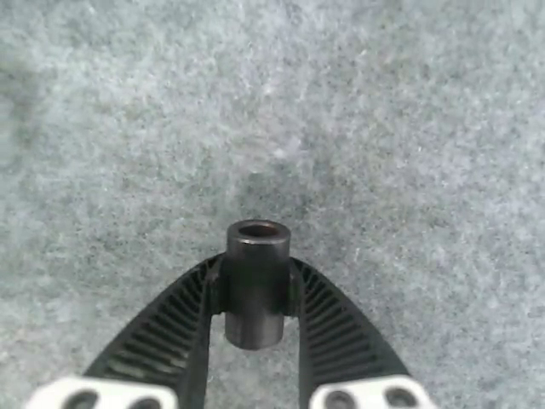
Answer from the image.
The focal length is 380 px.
Tell me the distance between point x=350, y=37 and point x=57, y=223.
Options: 219 mm | 122 mm
122 mm

Depth reading at point x=350, y=37?
Options: 139 mm | 30 mm | 65 mm
139 mm

What's the range from the camera to point x=533, y=172?
Options: 284 mm | 41 mm | 149 mm | 79 mm
149 mm

